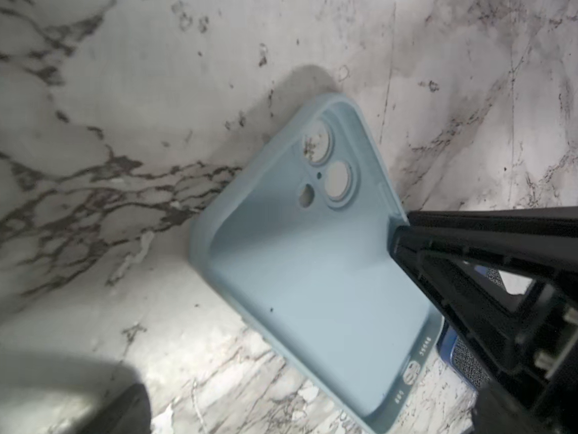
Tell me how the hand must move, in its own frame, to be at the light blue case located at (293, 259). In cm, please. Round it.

To get to the light blue case: 0 centimeters to the left, 2 centimeters up and 4 centimeters forward.

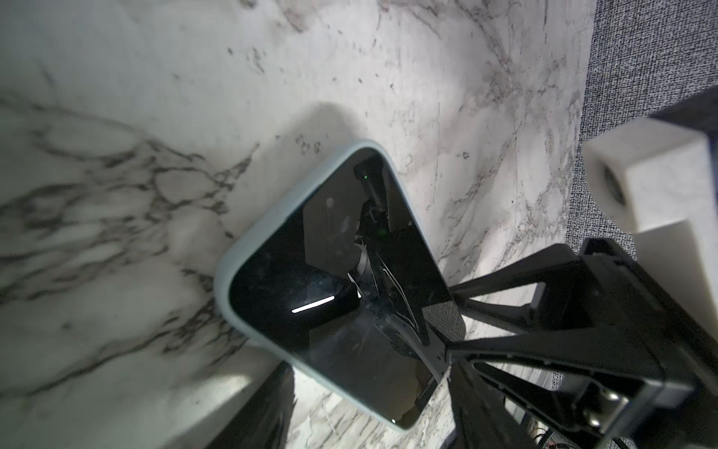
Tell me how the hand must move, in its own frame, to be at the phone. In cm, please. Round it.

To get to the phone: 1 centimeter to the left, 3 centimeters up and 1 centimeter forward.

